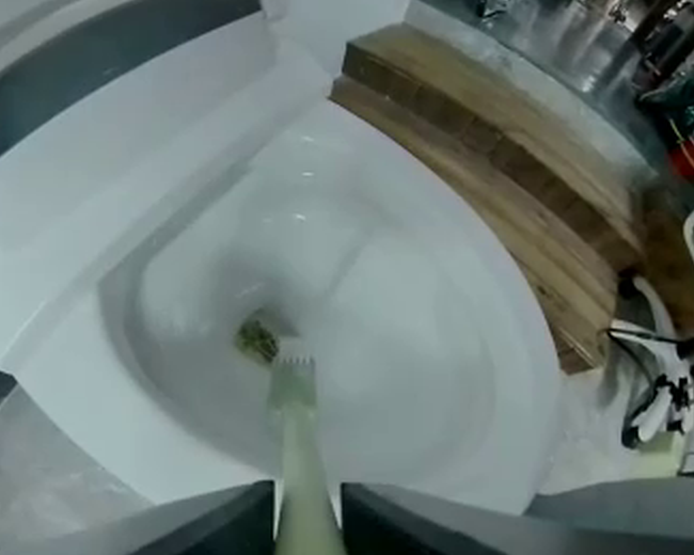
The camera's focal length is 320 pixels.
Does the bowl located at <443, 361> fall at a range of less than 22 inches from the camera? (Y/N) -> Y
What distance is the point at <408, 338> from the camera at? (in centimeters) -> Maybe 38.7 centimeters.
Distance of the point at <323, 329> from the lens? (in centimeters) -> Its depth is about 44.4 centimeters.
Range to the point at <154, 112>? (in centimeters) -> Somewhere near 20.5 centimeters.
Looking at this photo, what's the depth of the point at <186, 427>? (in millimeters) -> That's 177 millimeters.
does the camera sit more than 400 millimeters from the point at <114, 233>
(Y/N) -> N
